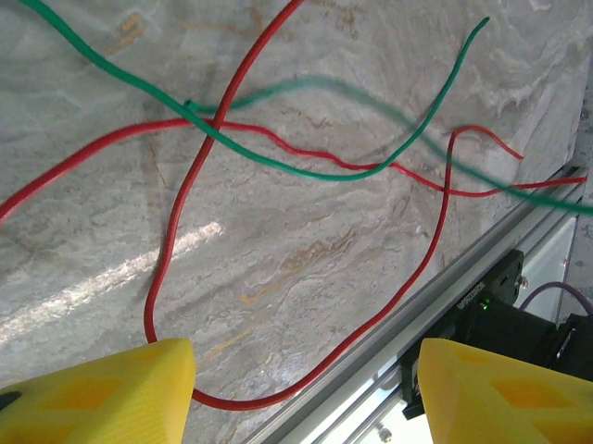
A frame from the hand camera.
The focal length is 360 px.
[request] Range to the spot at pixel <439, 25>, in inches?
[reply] 8.2 in
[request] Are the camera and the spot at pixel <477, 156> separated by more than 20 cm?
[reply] yes
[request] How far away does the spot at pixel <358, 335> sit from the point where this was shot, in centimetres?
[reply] 23.9 cm
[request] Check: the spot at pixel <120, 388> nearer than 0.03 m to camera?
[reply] no
